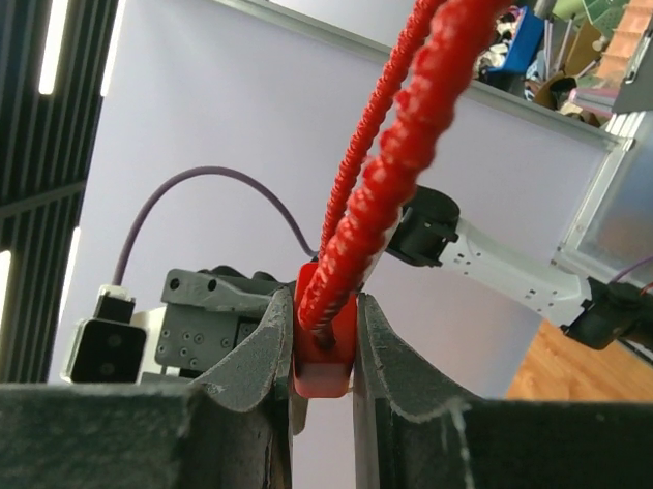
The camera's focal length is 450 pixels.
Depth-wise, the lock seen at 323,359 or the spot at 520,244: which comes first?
lock seen at 323,359
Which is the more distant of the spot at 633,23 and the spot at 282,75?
spot at 633,23
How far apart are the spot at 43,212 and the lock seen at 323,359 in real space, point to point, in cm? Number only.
336.5
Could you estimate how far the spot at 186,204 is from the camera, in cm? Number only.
86.1
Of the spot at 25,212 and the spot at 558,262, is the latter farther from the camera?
no
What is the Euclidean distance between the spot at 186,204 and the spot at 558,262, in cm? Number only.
74.6
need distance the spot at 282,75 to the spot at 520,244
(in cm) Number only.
57.1
